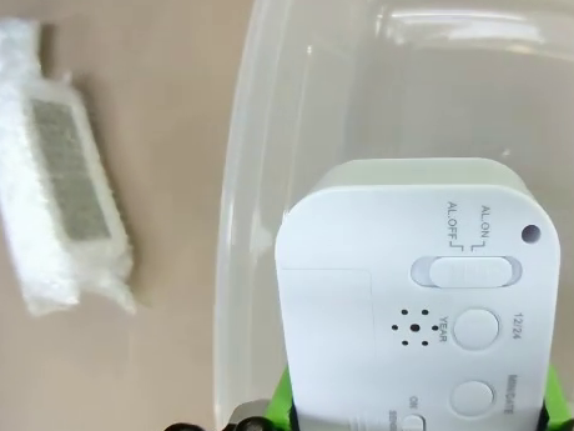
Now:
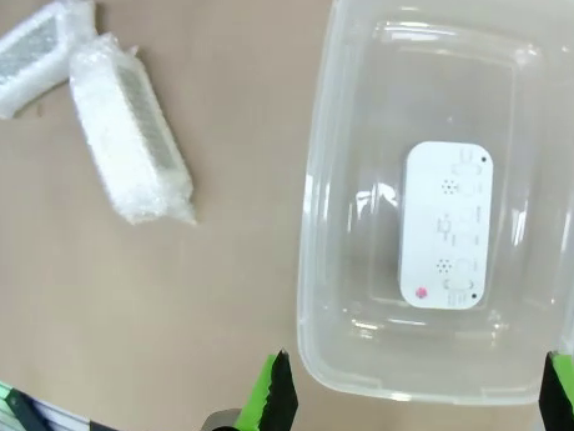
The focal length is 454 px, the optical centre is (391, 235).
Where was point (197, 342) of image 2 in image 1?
out of view
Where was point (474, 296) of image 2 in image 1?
out of view
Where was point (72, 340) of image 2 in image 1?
[36, 425]
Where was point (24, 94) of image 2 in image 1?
out of view
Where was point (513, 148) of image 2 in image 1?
out of view
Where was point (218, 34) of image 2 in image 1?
[169, 48]
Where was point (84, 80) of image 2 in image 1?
out of view
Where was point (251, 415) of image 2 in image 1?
on the gripper
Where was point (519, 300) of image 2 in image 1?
out of view
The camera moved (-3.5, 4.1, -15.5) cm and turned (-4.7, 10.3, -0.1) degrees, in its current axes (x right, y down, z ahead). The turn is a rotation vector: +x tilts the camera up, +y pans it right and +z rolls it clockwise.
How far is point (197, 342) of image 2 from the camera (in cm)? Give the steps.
Match in image 1: out of view, so can't triangulate
Estimated depth ≈ 42.0 cm
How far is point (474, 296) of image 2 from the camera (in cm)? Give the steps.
Match in image 1: out of view, so can't triangulate
Estimated depth ≈ 36.7 cm
